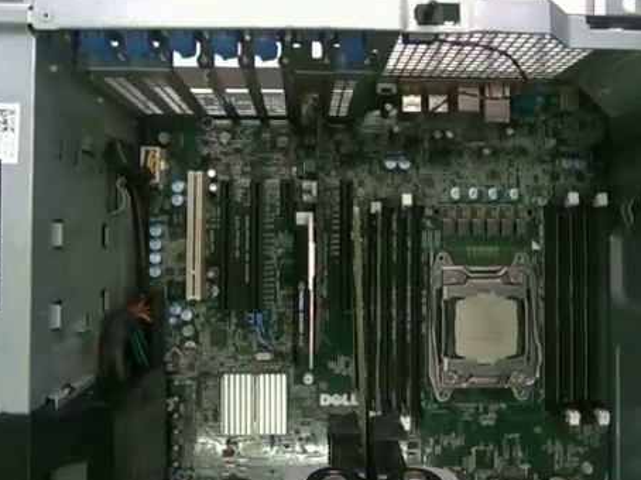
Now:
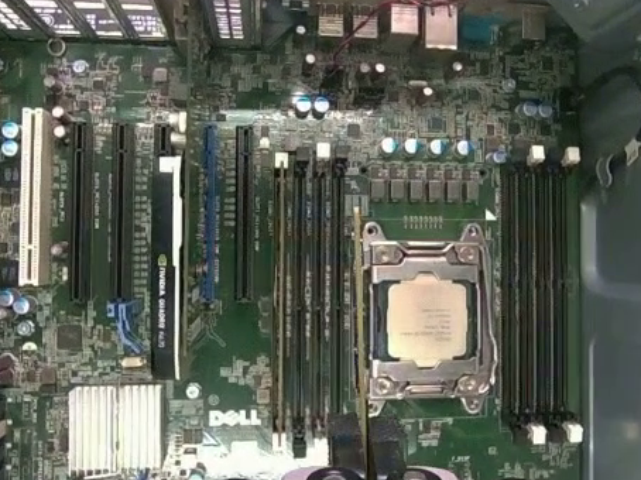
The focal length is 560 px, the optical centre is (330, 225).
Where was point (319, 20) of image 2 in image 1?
[403, 99]
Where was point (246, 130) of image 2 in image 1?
[348, 184]
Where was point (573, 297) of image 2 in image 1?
[603, 310]
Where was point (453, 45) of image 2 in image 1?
[507, 119]
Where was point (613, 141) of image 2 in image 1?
[633, 190]
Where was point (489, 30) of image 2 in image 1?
[535, 100]
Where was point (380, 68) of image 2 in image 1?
[449, 134]
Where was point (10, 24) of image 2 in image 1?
[180, 111]
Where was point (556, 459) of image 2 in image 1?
[590, 439]
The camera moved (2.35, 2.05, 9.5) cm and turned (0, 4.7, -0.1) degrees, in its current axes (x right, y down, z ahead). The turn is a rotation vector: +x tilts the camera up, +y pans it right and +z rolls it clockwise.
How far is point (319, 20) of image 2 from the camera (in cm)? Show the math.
Match in image 1: (403, 99)
Lens distortion: small
Without the rotation = (403, 99) rotated by (0, -4.7, 0.1) degrees = (357, 100)
Parallax in y = 100 − 20 = 80 px
Pixels from centre = 100 − 225 = -125 px
Depth = (focal length × move down − pixels from centre × move ahead) / parallax = (560 × 2.05 − (-125) × 9.5) / 80 = (1148 − (-1187.5)) / 80 = 2335.5 / 80 = 29.2 cm
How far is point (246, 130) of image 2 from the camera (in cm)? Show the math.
Match in image 1: (348, 184)
Lens distortion: small
Without the rotation = (348, 184) rotated by (0, -4.7, 0.1) degrees = (302, 184)
Parallax in x = 302 − 246 = 56 px
Pixels from centre = 302 − 330 = -28 px
Depth = (focal length × move right − pixels from centre × move ahead) / parallax = (560 × 2.35 − (-28) × 9.5) / 56 = (1316 − (-266)) / 56 = 1582 / 56 = 28.2 cm
